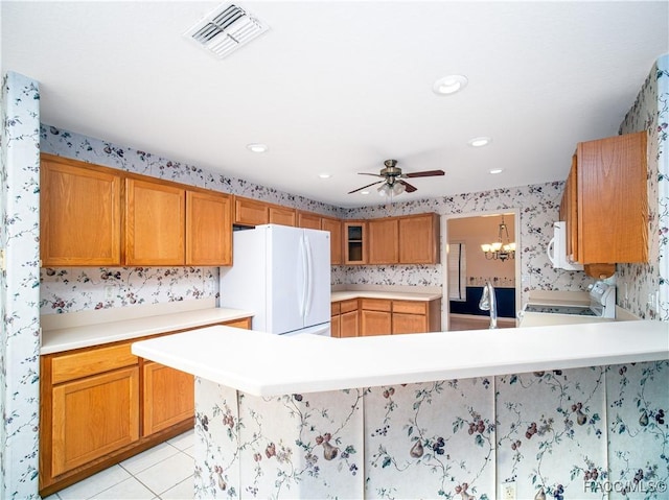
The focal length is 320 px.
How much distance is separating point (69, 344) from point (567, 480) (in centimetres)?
260

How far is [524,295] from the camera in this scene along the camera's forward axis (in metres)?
4.09

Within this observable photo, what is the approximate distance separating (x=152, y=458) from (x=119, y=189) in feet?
6.35

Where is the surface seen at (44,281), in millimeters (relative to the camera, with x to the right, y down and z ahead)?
(-2047, 221, 2256)

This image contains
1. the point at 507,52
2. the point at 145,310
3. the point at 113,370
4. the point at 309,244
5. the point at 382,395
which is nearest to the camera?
the point at 382,395

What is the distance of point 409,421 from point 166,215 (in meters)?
2.44

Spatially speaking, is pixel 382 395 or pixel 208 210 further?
pixel 208 210

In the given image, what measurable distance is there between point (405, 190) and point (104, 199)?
8.50ft

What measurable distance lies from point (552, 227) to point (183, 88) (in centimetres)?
420

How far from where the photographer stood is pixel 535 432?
1259 millimetres

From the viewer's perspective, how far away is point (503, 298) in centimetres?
742

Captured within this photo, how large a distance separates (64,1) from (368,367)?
1688mm

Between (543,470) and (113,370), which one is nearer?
(543,470)

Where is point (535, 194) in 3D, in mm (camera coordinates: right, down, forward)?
(2530, -697, 4020)

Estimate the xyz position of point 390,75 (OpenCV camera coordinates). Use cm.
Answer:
(29, -90, 164)

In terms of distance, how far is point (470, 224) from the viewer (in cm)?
762

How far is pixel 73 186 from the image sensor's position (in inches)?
83.3

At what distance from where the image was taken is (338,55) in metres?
1.48

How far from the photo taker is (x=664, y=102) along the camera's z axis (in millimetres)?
1486

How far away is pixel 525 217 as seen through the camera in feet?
13.4

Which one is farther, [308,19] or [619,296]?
[619,296]

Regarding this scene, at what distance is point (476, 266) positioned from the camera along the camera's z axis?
7945 millimetres

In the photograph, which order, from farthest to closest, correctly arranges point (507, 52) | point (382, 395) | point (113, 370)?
1. point (113, 370)
2. point (507, 52)
3. point (382, 395)
